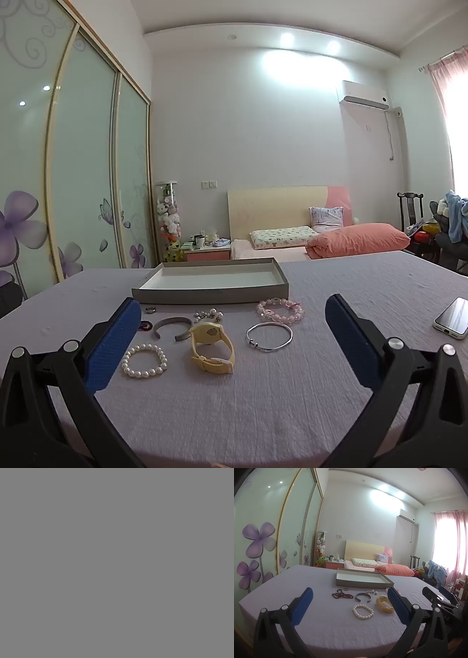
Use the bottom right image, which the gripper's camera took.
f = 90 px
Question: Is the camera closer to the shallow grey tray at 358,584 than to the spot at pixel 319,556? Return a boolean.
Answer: true

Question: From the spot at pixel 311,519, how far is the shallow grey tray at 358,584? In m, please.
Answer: 1.91 m

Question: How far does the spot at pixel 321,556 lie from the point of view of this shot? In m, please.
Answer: 2.27 m

